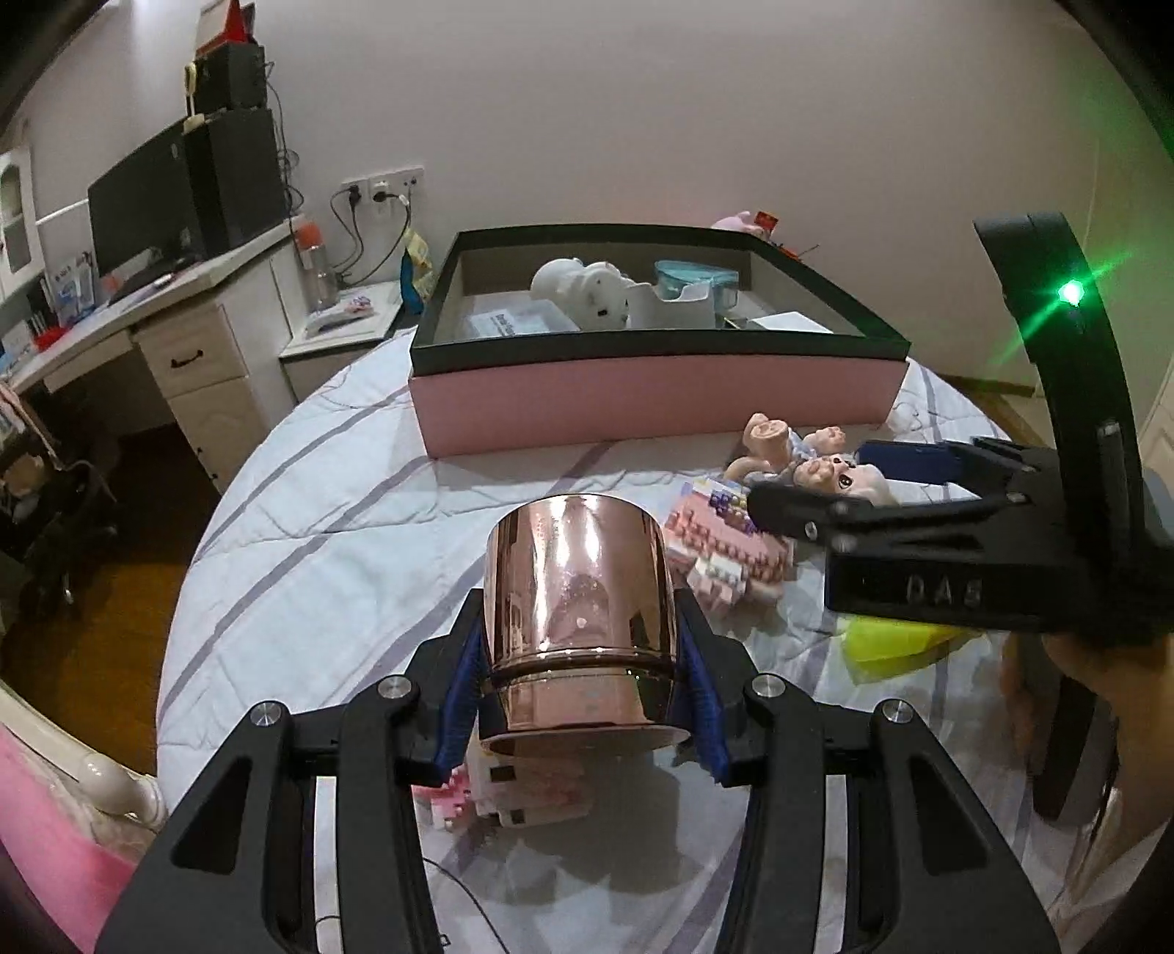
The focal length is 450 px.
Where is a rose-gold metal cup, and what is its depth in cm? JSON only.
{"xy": [580, 614], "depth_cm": 8.8}
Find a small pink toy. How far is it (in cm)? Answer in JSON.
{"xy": [715, 544], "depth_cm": 14.5}
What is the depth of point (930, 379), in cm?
28.7
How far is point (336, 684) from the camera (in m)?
0.130
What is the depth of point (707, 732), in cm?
7.0
